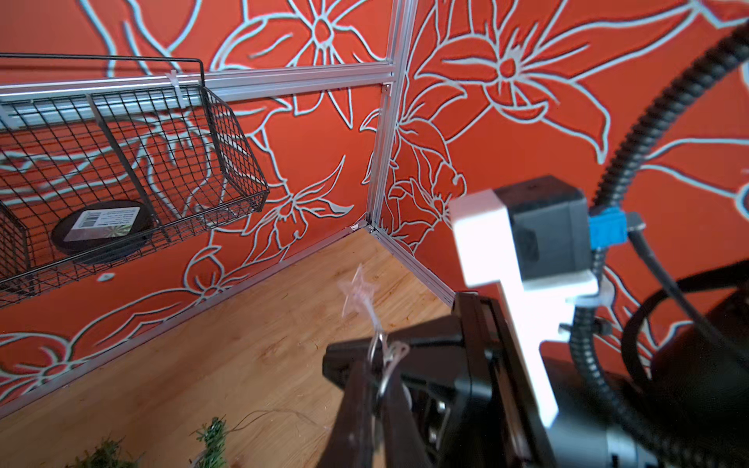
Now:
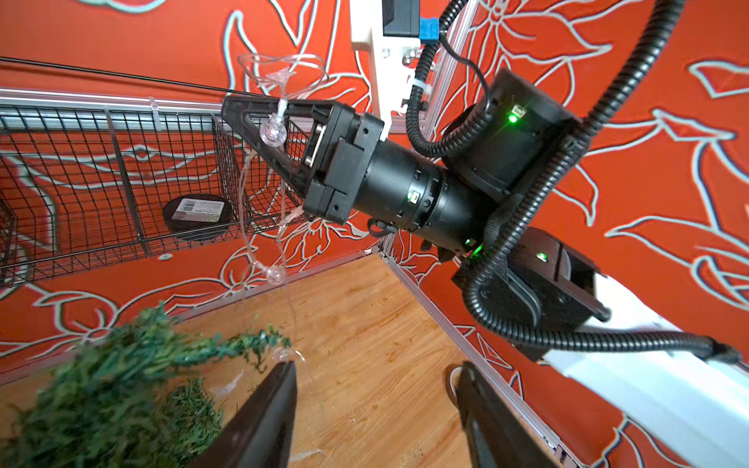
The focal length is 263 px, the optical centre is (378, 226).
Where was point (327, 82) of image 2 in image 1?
[251, 30]
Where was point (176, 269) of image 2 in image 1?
[126, 287]
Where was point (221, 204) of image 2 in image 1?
[136, 209]
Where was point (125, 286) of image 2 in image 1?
[69, 316]
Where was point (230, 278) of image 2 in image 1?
[197, 284]
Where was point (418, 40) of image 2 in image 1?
moved
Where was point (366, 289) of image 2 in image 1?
[354, 269]
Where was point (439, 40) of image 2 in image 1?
moved
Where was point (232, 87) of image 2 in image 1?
[113, 53]
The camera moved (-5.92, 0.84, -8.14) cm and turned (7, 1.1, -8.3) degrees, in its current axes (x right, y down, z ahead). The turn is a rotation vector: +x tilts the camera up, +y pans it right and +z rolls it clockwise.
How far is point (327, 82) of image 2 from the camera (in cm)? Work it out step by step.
Same point in image 1: (251, 30)
Lens distortion: small, but non-square pixels can throw off triangulation
Estimated depth ≈ 48.5 cm
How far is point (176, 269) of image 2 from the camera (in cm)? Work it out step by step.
Same point in image 1: (126, 287)
Lens distortion: small
Without the rotation = (126, 287) rotated by (-7, -1.1, 8.3) degrees = (100, 284)
Disparity in x = 100 - 176 = -76 px
Pixels from centre = 100 - 378 = -278 px
Depth = (focal length * move right - pixels from centre * move ahead) / disparity = (263 * (-5.92) - (-278) * (-8.14)) / (-76) = (-1556.96 - 2262.92) / (-76) = -3819.88 / (-76) = 50.3 cm
